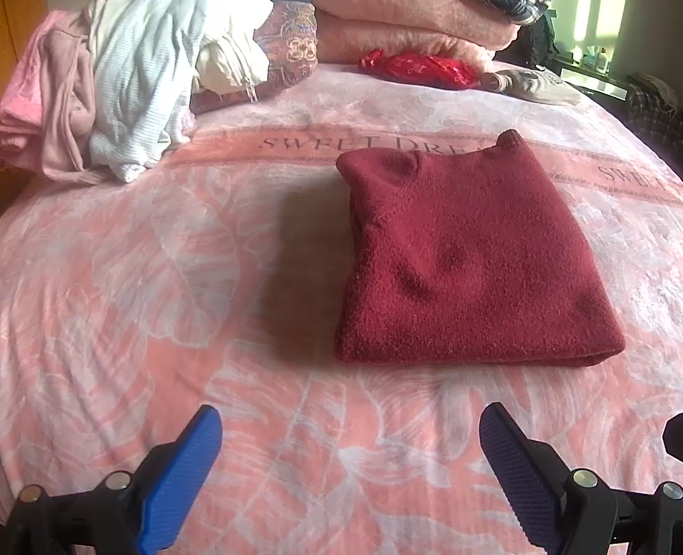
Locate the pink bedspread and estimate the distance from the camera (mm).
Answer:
(122,287), 343 mm

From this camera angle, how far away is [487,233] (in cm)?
29.2

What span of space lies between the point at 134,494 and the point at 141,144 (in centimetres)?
59.2

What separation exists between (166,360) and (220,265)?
0.117m

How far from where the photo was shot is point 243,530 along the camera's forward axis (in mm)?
185

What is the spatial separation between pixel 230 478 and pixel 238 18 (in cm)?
73.1

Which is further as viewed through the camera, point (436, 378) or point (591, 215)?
point (591, 215)

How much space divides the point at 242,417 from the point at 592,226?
1.520ft

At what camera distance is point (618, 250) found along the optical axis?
34.5cm

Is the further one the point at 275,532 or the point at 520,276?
the point at 520,276

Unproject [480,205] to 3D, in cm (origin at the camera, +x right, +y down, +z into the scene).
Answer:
(13.4, -7.2, 31.8)

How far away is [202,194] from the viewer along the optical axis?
45.3cm

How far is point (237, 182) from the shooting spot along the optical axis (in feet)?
1.520

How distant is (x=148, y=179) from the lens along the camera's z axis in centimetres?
51.6

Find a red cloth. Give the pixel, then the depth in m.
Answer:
(414, 66), 0.753 m

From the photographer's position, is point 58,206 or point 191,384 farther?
point 58,206

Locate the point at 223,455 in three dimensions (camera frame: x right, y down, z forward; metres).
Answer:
(-0.089, 0.130, 0.226)

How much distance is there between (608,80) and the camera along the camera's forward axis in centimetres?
120.6

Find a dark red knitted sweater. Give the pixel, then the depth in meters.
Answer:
(465, 258), 0.277 meters

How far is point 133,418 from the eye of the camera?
0.244 m
